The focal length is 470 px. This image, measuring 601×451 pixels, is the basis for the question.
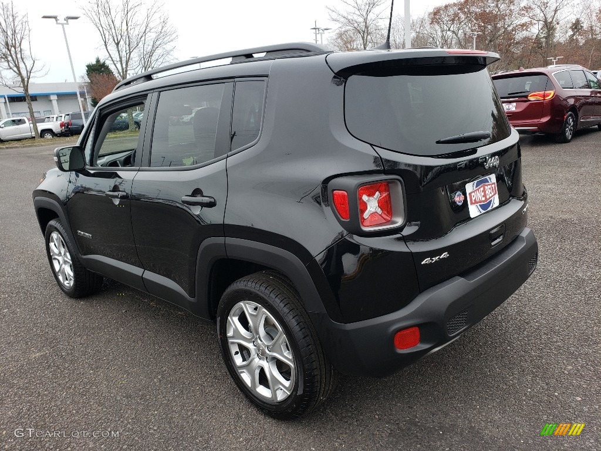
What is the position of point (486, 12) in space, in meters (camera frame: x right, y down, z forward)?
(16.90, -19.34, 42.41)

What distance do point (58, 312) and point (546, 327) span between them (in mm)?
3710

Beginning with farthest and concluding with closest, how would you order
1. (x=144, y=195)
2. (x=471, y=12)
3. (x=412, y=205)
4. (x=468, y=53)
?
(x=471, y=12), (x=144, y=195), (x=468, y=53), (x=412, y=205)

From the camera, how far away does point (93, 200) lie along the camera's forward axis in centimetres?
343

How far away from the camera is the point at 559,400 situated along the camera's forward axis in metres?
2.34

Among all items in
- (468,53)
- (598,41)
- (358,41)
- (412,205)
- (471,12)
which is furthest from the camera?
(598,41)

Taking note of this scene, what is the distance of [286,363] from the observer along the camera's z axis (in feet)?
7.66

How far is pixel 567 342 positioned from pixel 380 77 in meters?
2.01

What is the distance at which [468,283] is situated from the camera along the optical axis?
2.11 metres

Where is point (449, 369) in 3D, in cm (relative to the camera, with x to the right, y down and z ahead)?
(86, 83, 270)

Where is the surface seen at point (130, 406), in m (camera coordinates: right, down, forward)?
(-0.94, 1.00, 2.60)

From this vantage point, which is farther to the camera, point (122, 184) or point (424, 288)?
point (122, 184)

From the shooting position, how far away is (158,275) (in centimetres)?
302

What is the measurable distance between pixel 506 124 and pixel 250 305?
5.79ft

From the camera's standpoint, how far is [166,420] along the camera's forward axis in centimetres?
246

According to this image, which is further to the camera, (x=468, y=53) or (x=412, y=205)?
(x=468, y=53)

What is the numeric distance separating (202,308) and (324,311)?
0.93m

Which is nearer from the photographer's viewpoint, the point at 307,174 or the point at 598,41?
the point at 307,174

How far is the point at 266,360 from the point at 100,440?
3.03ft

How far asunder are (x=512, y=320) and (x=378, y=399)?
4.01 feet

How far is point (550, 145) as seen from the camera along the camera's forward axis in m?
10.1

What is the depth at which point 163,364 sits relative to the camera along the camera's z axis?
2990 millimetres

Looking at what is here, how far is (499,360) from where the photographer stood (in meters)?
2.73
